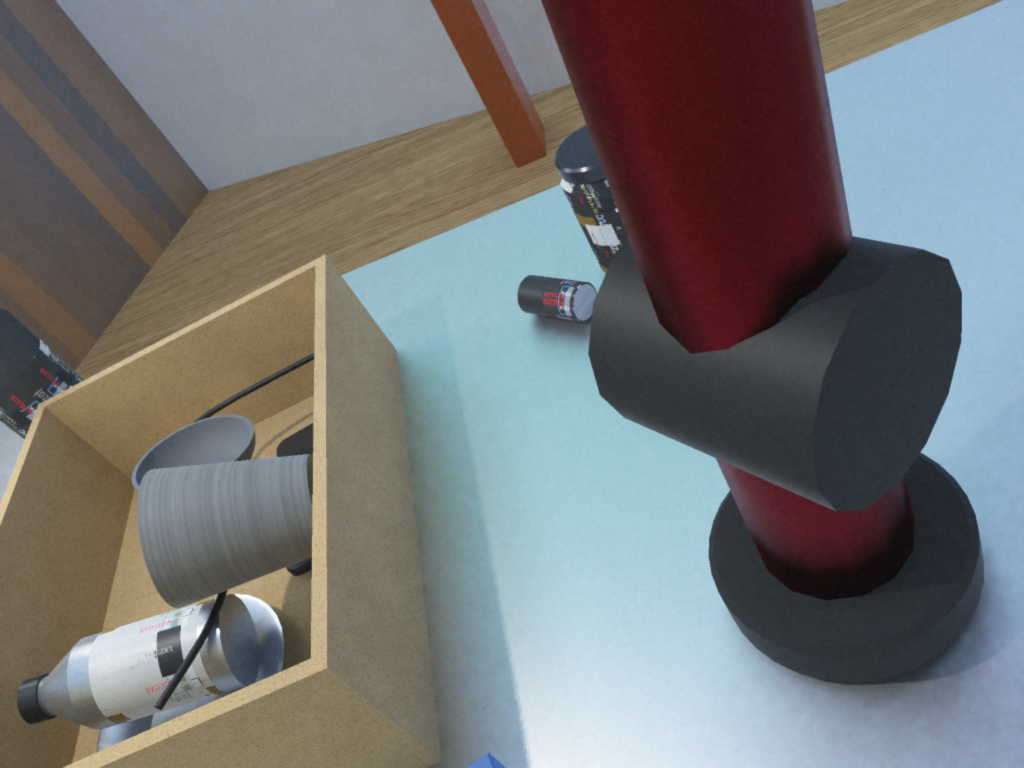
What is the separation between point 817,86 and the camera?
0.278 metres

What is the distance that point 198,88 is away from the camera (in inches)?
137.85

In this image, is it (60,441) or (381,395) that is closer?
(381,395)

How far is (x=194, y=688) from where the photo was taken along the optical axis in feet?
1.854

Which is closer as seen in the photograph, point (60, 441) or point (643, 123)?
point (643, 123)

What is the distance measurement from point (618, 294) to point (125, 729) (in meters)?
0.492

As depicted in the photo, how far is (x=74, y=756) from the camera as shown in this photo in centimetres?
63.9

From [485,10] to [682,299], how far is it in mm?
2545

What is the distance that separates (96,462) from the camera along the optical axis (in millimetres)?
811

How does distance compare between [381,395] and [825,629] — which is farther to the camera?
[381,395]

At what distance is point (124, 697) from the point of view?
0.563 meters

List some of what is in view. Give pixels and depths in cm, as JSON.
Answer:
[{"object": "battery", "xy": [556, 297], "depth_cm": 71.4}, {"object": "cup", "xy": [224, 524], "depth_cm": 52.7}]

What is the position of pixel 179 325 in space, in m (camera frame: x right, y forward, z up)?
(-1.187, 3.131, 0.209)

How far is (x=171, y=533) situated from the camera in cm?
52.2

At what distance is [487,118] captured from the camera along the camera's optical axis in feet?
10.419

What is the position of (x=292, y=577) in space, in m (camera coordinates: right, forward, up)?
(-0.167, 0.666, -0.147)

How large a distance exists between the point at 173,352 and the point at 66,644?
25.0 centimetres

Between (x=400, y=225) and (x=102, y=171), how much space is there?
54.72 inches
